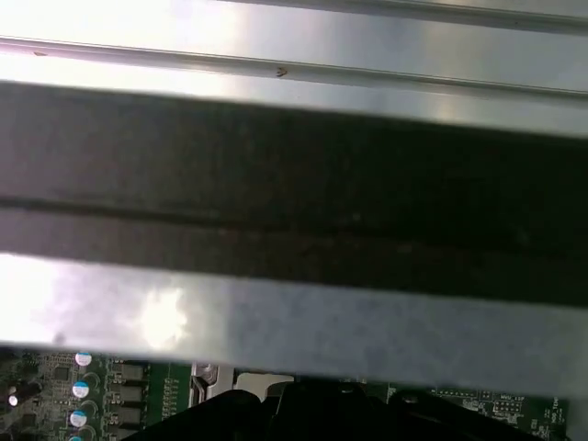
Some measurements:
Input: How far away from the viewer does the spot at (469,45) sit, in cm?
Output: Depth: 19.9 cm.
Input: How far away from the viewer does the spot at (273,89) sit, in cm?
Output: Depth: 20.5 cm.
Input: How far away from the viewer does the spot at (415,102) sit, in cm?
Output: Depth: 20.4 cm.
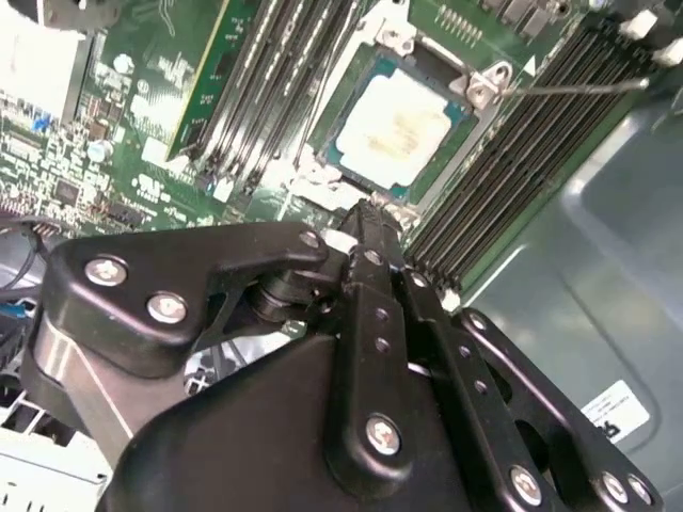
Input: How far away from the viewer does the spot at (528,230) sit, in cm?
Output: Depth: 22.5 cm.
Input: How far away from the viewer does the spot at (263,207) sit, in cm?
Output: Depth: 22.5 cm.
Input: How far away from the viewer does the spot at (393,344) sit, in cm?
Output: Depth: 8.5 cm.
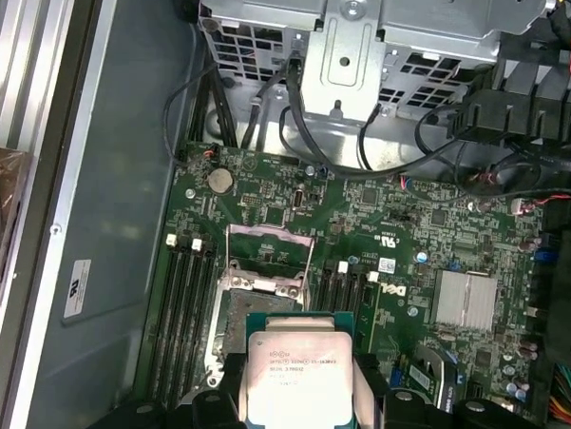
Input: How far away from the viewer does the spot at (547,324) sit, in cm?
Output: Depth: 27.9 cm.
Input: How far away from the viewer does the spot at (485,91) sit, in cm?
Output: Depth: 24.1 cm.
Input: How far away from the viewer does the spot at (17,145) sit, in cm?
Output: Depth: 34.1 cm.
